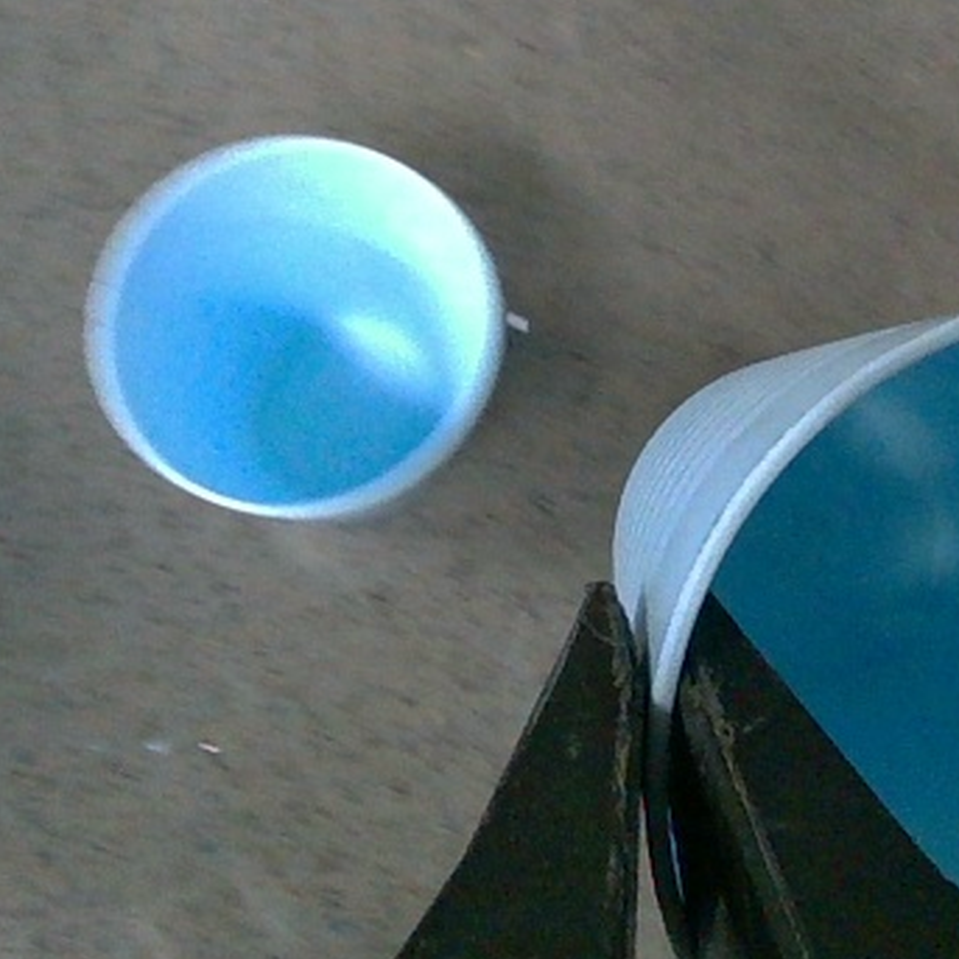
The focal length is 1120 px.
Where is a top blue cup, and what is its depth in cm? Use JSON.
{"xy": [294, 306], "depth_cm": 27.3}
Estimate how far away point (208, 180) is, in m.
0.22
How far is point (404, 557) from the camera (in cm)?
28.0
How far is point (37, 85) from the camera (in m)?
0.31
